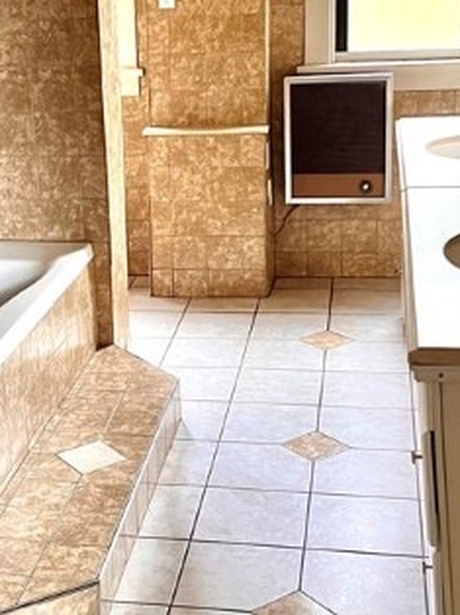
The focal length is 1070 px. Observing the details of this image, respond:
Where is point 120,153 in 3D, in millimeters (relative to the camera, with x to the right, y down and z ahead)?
(-401, -561, 3854)

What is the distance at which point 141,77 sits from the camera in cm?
471

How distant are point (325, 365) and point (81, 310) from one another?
98 centimetres

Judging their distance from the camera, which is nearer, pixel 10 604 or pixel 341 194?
pixel 10 604

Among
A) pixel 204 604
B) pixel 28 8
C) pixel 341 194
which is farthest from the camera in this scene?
pixel 341 194

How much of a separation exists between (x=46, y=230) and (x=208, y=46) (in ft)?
4.22

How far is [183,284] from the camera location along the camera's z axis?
15.6 feet

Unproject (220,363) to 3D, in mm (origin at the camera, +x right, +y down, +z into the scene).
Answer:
(-41, 211, 4096)

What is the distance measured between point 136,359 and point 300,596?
4.27 feet

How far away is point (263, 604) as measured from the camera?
2.66m

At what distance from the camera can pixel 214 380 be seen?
12.9 ft

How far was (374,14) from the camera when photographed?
15.3ft

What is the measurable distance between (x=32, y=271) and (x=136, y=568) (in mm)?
1195

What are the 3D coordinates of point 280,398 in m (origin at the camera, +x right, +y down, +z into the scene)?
(0.17, 0.32, 3.79)

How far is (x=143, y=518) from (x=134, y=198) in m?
2.24

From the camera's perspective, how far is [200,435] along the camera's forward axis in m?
3.52

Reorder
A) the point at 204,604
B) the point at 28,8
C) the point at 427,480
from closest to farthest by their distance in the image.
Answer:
1. the point at 427,480
2. the point at 204,604
3. the point at 28,8

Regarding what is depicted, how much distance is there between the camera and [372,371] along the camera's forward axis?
13.1 feet

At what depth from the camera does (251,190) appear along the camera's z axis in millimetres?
4598

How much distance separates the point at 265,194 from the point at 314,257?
0.48 m

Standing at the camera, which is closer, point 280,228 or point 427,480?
point 427,480

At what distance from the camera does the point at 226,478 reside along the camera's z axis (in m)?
3.25

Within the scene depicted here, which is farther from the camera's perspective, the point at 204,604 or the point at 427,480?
the point at 204,604
